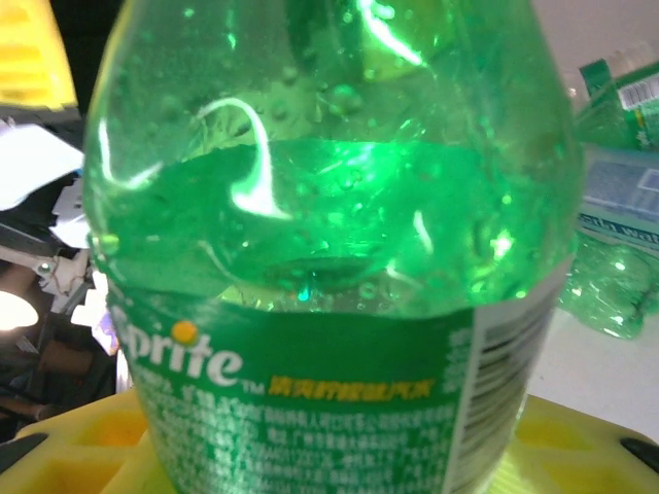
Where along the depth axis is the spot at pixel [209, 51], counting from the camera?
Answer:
From the lens, the spot at pixel [209, 51] is about 11.0 cm away.
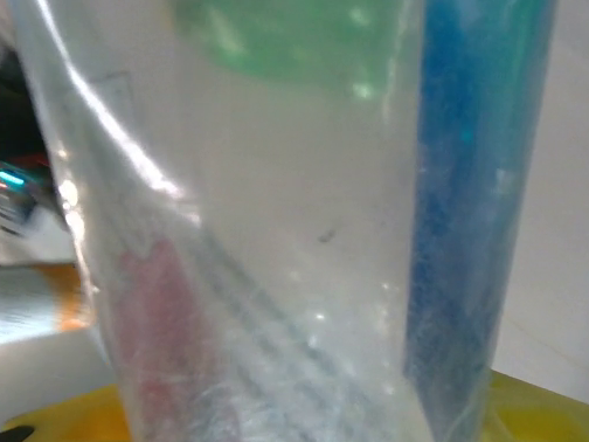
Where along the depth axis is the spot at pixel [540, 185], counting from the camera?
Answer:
From the lens, the spot at pixel [540, 185] is about 21.8 cm away.
